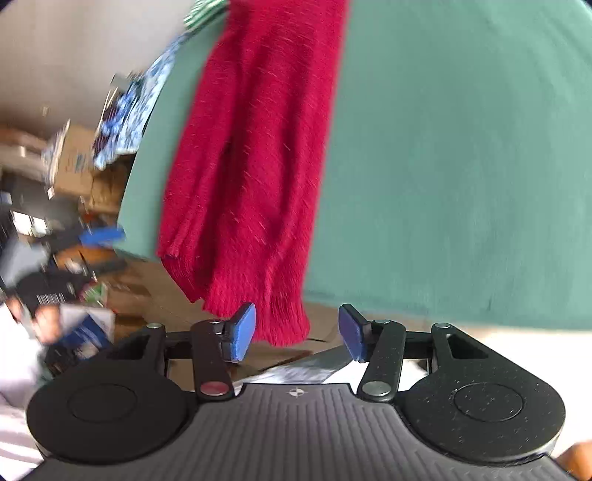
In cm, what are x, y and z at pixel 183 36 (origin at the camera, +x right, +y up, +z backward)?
(-28.1, 50.0, -47.8)

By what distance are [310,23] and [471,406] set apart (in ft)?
0.891

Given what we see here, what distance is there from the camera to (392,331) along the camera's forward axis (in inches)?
3.37

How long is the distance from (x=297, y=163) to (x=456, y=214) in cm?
10.9

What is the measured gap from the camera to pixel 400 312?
0.450 ft

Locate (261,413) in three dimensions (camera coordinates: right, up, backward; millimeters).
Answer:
(-8, -36, -49)

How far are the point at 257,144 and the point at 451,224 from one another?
0.148 metres

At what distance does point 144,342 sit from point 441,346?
9.1cm

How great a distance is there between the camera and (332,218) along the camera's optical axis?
0.558ft

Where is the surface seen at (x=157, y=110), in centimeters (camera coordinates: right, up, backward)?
(-26.3, 24.3, -41.3)

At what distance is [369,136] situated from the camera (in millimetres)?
161

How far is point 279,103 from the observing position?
0.649 ft

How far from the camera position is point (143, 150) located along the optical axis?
403mm

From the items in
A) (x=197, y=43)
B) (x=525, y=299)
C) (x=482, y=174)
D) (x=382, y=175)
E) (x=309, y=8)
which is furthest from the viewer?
(x=197, y=43)

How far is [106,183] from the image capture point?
1.082 m

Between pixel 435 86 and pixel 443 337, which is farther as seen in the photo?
pixel 435 86

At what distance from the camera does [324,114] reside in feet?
0.603

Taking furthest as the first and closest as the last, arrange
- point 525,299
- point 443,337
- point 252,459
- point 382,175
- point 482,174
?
point 382,175 → point 482,174 → point 525,299 → point 443,337 → point 252,459

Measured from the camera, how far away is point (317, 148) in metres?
0.183

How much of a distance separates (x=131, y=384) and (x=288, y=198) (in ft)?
0.500

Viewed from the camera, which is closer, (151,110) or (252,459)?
(252,459)

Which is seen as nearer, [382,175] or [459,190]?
[459,190]

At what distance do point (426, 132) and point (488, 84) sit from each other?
55mm
